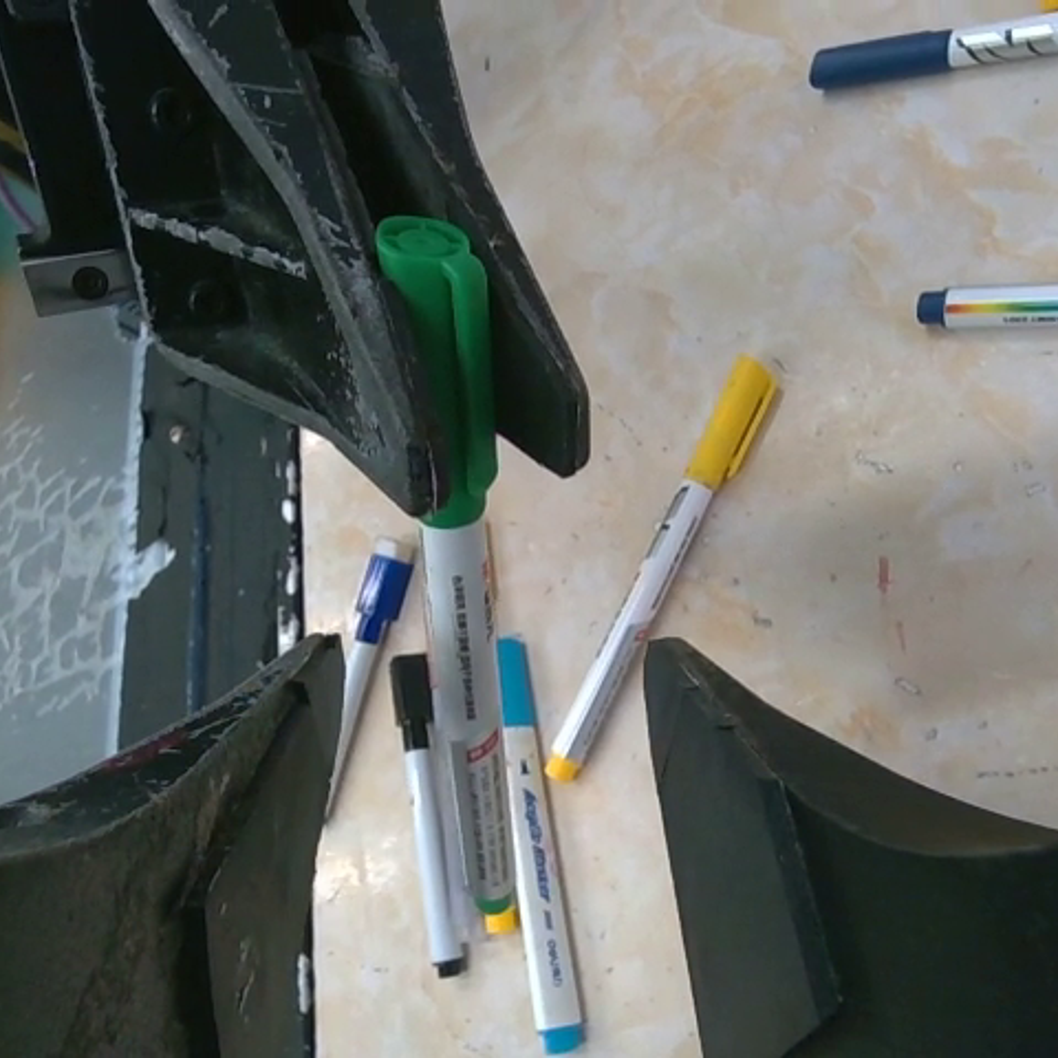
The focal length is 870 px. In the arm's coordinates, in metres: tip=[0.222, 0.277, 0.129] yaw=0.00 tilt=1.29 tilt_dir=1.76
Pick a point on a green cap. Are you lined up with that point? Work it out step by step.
Green cap: pixel (424, 254)
Spot straight below the gripper: (498, 653)
Offset right in the image: about 0.026 m (measured in the arm's xy plane; from this camera angle, the point appears left of the landing spot)
Offset up in the image: about 0.035 m
Image right, in the arm's axes = (cos(yaw), sin(yaw)) = (cos(0.00), sin(0.00)) = (1.000, 0.000)
Image up, in the arm's axes = (-sin(yaw), cos(yaw)) = (0.000, 1.000)
Move = offset right * image right + offset up * image up = 0.026 * (1.000, 0.000) + 0.035 * (0.000, 1.000) = (0.026, 0.035) m
New position = tip + move = (0.222, 0.277) + (0.026, 0.035) = (0.248, 0.312) m
Distance to move = sqrt(0.026^2 + 0.035^2) = 0.044 m
Lined up (within 0.02 m)? 0.044 >= 0.02, so no
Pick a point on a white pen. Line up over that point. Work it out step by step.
White pen: pixel (536, 865)
Spot straight below the gripper: (498, 653)
Offset right in the image: about -0.063 m (measured in the arm's xy plane; from this camera angle, the point appears right of the landing spot)
Offset up in the image: about -0.034 m
Image right, in the arm's axes = (cos(yaw), sin(yaw)) = (cos(0.00), sin(0.00)) = (1.000, 0.000)
Image up, in the arm's axes = (-sin(yaw), cos(yaw)) = (0.000, 1.000)
Move = offset right * image right + offset up * image up = -0.063 * (1.000, 0.000) + (-0.034) * (0.000, 1.000) = (-0.063, -0.034) m
New position = tip + move = (0.222, 0.277) + (-0.063, -0.034) = (0.159, 0.243) m
Distance to move = sqrt((-0.063)^2 + (-0.034)^2) = 0.072 m
Lined up before the move (within 0.02 m)? 0.072 >= 0.02, so no
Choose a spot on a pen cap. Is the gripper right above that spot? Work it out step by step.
Pen cap: pixel (748, 395)
Spot straight below the gripper: (498, 653)
Offset right in the image: about 0.017 m
Offset up in the image: about 0.098 m
Image right, in the arm's axes = (cos(yaw), sin(yaw)) = (cos(0.00), sin(0.00)) = (1.000, 0.000)
Image up, in the arm's axes = (-sin(yaw), cos(yaw)) = (0.000, 1.000)
Move = offset right * image right + offset up * image up = 0.017 * (1.000, 0.000) + 0.098 * (0.000, 1.000) = (0.017, 0.098) m
New position = tip + move = (0.222, 0.277) + (0.017, 0.098) = (0.239, 0.375) m
Distance to move = sqrt(0.017^2 + 0.098^2) = 0.099 m
Lined up (within 0.02 m)? 0.099 >= 0.02, so no
